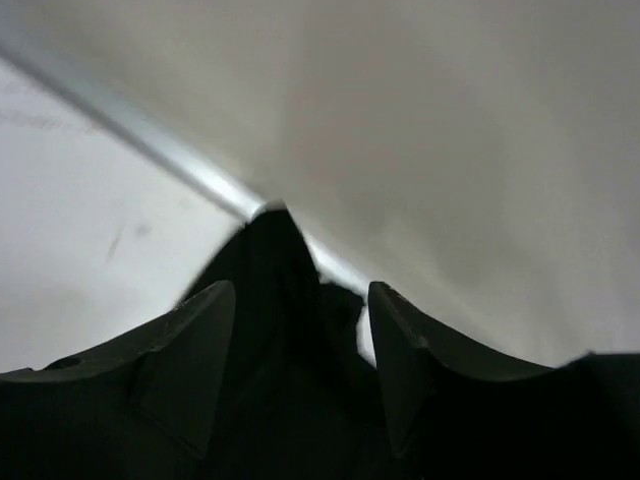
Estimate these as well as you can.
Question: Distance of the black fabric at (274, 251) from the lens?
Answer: ~0.322 metres.

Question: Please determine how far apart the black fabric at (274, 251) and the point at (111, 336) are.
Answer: ~0.133 metres.

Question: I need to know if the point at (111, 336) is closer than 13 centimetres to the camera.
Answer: No.

